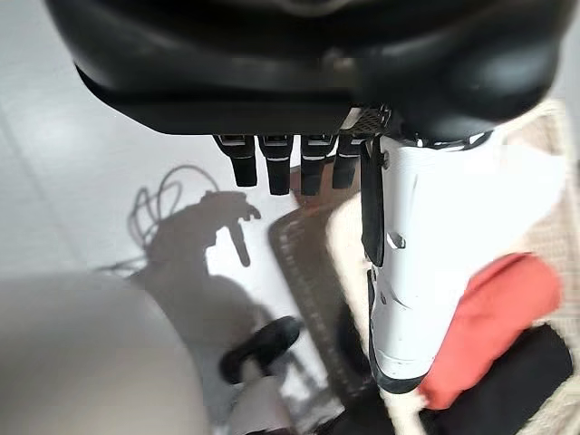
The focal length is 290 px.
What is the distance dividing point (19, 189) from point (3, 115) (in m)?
0.126

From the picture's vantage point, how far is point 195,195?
584mm

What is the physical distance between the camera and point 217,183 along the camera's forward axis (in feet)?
1.963

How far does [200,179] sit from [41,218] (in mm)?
270

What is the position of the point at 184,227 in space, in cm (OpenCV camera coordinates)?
(-22.3, 2.9, 57.6)

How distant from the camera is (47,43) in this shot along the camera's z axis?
0.514m

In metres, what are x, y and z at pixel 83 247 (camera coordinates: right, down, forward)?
(-0.380, 0.063, 0.521)

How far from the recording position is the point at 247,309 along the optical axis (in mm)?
609

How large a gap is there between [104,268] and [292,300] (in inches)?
14.35

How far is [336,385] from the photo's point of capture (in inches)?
26.10

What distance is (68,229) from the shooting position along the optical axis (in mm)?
514

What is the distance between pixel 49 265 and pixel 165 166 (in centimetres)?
25.6

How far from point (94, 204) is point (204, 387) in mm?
405

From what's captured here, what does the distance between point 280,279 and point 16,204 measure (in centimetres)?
48.3

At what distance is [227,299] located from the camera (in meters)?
0.598

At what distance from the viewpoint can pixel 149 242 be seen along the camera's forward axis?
55.5 cm

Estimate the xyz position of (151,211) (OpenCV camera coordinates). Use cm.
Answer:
(-27.8, -0.1, 55.8)

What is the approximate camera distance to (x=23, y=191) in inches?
19.43
